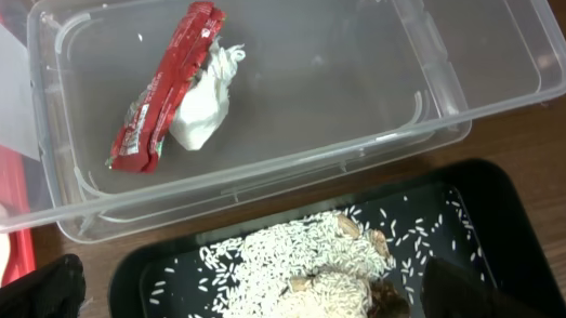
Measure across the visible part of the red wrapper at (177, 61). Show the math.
True span ≈ 12.9 cm
Edges: (127, 170), (205, 2)
Span in the image = √((205 − 127)² + (170 − 2)²) = 185 px
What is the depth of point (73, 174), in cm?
23.8
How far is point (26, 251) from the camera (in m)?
0.21
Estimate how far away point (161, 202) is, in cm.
24.1
